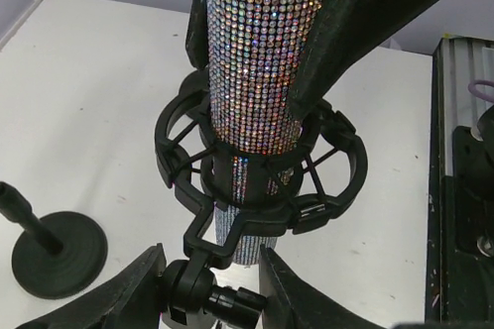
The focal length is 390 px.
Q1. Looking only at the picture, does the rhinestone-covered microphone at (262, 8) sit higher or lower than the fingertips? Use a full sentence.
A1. In the picture, the rhinestone-covered microphone at (262, 8) appears higher than the fingertips.

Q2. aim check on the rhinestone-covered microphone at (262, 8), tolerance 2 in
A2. no

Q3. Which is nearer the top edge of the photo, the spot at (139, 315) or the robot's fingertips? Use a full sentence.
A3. The robot's fingertips are nearer the top of the photo than the spot at (139, 315).

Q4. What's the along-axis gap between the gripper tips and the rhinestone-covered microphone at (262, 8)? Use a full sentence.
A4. In the gripper's forward direction, the gap from the tips to the rhinestone-covered microphone at (262, 8) measures 32 mm.

